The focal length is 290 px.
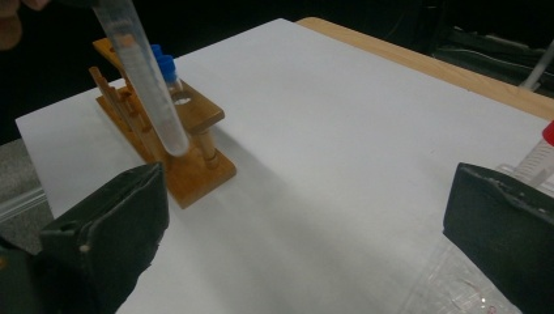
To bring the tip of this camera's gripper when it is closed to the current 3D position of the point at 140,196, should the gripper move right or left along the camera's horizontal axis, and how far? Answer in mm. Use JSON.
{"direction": "left", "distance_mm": 43}

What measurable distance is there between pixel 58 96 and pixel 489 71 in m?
2.059

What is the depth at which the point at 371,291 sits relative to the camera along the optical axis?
0.725ft

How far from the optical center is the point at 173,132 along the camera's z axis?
16.9cm

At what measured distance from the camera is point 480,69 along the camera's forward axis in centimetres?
159.0

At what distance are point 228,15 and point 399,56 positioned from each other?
77.3cm

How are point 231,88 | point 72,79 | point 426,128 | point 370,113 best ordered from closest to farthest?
point 426,128
point 370,113
point 231,88
point 72,79

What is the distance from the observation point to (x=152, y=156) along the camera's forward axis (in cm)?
30.9

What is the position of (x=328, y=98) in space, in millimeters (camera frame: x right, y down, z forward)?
(74, -82, 402)

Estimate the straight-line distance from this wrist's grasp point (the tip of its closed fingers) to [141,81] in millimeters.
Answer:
95

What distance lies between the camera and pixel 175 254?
248 mm

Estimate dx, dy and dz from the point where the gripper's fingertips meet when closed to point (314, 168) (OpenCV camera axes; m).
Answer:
(0.032, 0.006, 0.200)

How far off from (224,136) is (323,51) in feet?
0.860

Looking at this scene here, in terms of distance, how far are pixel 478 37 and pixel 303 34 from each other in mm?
1807

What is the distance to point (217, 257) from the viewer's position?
0.803 ft

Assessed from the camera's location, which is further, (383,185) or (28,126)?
(28,126)

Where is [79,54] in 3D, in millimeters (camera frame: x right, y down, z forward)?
(-631, -327, 900)

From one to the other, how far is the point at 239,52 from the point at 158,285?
40.4cm

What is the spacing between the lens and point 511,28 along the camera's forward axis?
1.708 meters

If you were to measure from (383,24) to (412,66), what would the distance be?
1.147 m

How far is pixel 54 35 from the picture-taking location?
0.847 meters

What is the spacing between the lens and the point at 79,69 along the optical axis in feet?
3.045

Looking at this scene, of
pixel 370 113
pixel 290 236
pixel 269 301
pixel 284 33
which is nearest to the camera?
pixel 269 301

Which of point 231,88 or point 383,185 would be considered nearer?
point 383,185

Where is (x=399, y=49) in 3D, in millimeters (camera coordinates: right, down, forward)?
(233, -205, 538)

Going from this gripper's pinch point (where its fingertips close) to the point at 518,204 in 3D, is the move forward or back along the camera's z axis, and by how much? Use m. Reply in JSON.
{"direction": "back", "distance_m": 0.049}
